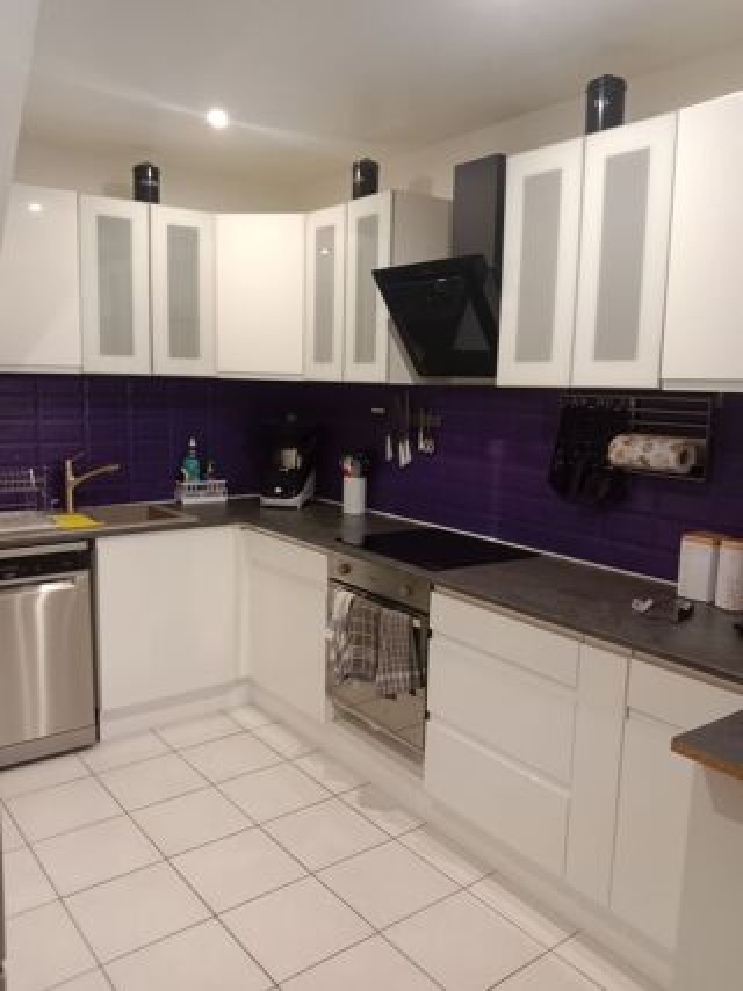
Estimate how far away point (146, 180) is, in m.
3.340
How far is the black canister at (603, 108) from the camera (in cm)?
234.8
